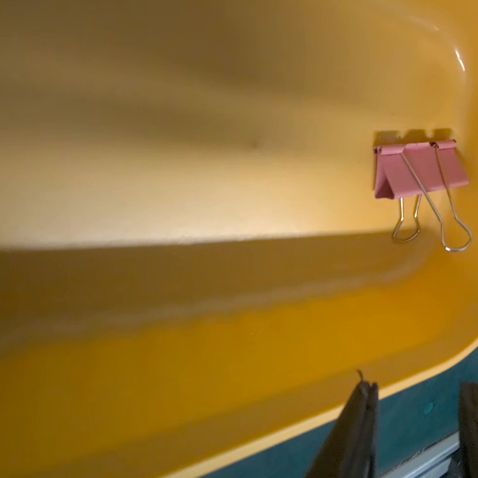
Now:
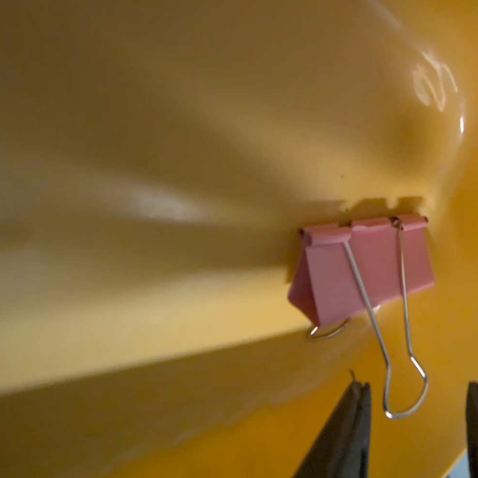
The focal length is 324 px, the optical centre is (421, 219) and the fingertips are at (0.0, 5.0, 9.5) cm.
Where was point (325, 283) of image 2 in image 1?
[393, 176]
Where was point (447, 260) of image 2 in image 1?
[473, 167]
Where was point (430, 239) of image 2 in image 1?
[460, 156]
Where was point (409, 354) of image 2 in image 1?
[456, 219]
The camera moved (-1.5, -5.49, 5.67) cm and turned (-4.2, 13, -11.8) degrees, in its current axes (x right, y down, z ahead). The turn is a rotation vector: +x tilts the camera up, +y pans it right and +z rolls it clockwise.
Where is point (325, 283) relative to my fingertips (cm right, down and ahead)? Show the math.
Same point in image 1: (393, 176)
Lens distortion: small
Without the rotation = (393, 176) rotated by (4.2, -13, 11.8) degrees = (328, 136)
Parallax in y = 136 − 283 = -147 px
Pixels from centre = 136 − 219 = -83 px
Depth = (focal length × move down − pixels from centre × move ahead) / parallax = (324 × (-5.49) − (-83) × 5.67) / (-147) = (-1778.76 − (-470.61)) / (-147) = -1308.15 / (-147) = 8.9 cm
Right of the camera ≈ -2.6 cm
Down from the camera ≈ 1.6 cm
Offset = (right, down, depth) − fingertips = (-2.6, 1.6, 8.9) − (0.0, 5.0, 9.5) = (-2.6, -3.4, -0.6) cm
Between the fingers? no
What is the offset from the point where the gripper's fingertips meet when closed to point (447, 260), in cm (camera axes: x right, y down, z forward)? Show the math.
Same point in image 1: (473, 167)
Lens distortion: small
Without the rotation = (473, 167) rotated by (4.2, -13, 11.8) degrees = (412, 148)
Parallax in y = 148 − 260 = -112 px
Pixels from centre = 148 − 219 = -71 px
Depth = (focal length × move down − pixels from centre × move ahead) / parallax = (324 × (-5.49) − (-71) × 5.67) / (-112) = (-1778.76 − (-402.57)) / (-112) = -1376.19 / (-112) = 12.3 cm
Right of the camera = (x − centre x) × depth / focal length = (447 − 421) × 12.3 / 324 = 1.0 cm
Down from the camera = (y − centre y) × depth / focal length = (260 − 219) × 12.3 / 324 = 1.6 cm
Offset = (right, down, depth) − fingertips = (1.0, 1.6, 12.3) − (0.0, 5.0, 9.5) = (1.0, -3.4, 2.8) cm
Between the fingers? no
